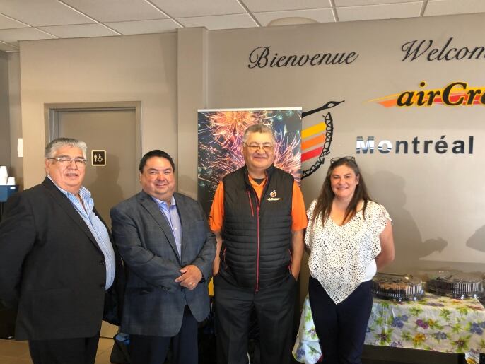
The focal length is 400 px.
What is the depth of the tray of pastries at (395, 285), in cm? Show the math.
Edge pixels: (373, 286), (424, 289)
True span ≈ 32.8 cm
Span in pixels = √((424 − 373)² + (289 − 286)²) = 51 px
Depth = focal length × true span / span in pixels = 400 × 32.8 / 51 = 257.3 cm
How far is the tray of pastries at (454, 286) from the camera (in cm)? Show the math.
Edge pixels: (426, 284), (482, 286)
True span ≈ 36.9 cm
Span in pixels = √((482 − 426)² + (286 − 284)²) = 56 px
Depth = focal length × true span / span in pixels = 400 × 36.9 / 56 = 263.6 cm
